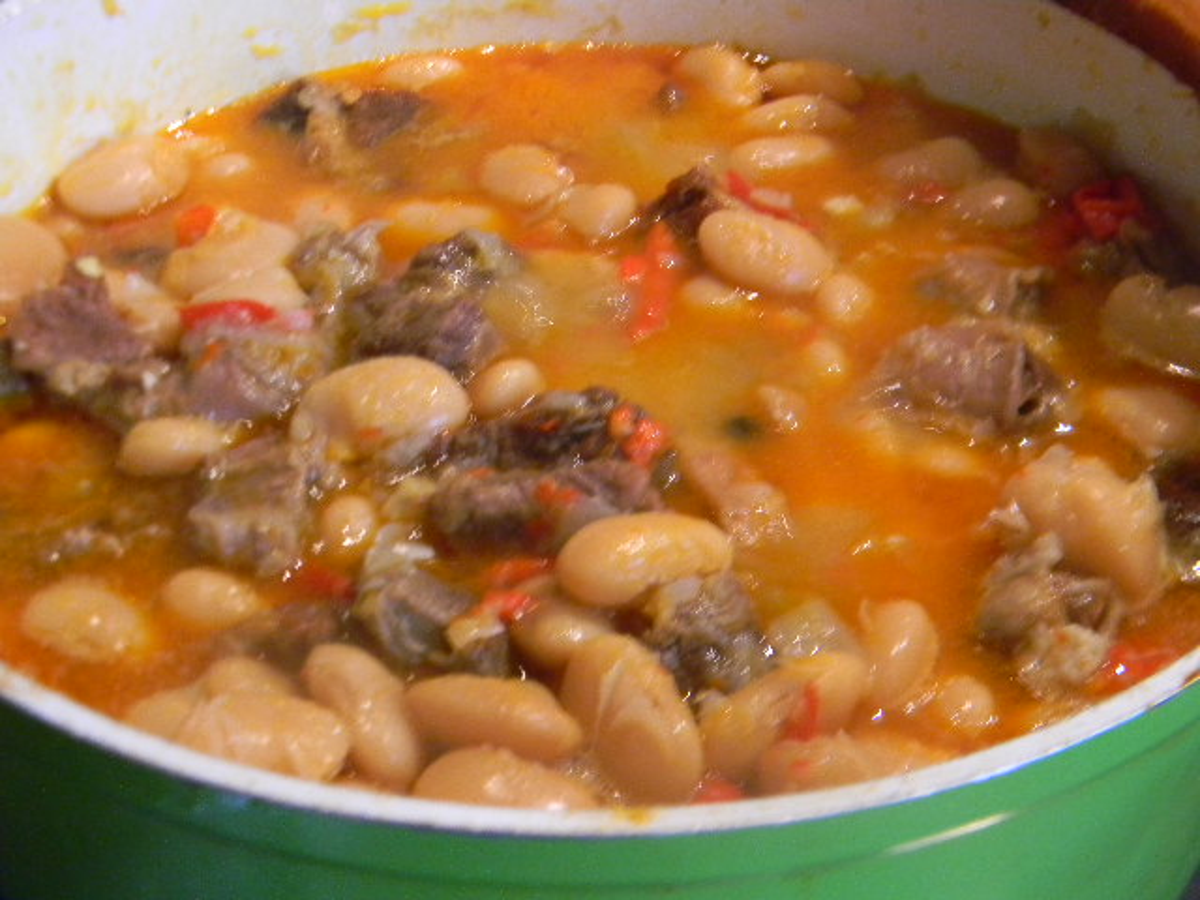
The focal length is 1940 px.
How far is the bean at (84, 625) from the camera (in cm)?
27.0
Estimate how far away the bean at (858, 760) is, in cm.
25.2
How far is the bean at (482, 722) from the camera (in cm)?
24.9
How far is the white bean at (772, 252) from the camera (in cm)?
37.4
